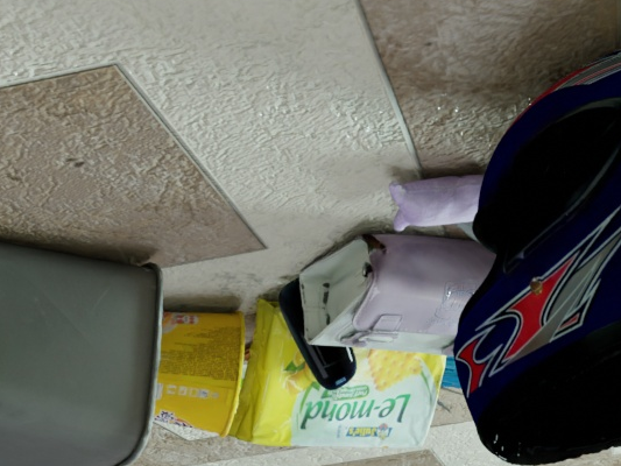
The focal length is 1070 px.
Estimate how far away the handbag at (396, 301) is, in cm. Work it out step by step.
Edge pixels: (298, 275), (478, 287)
Actual size ≈ 18.0 cm
Size in the image = √((478 − 298)² + (287 − 275)²) = 180 px
Distance = focal length × actual size / size in the image = 1070 × 18.0 / 180 = 107.0 cm
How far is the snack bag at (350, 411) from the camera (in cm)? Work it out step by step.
Edge pixels: (245, 368), (436, 408)
Actual size ≈ 21.7 cm
Size in the image = √((436 − 245)² + (408 − 368)²) = 195 px
Distance = focal length × actual size / size in the image = 1070 × 21.7 / 195 = 119.1 cm
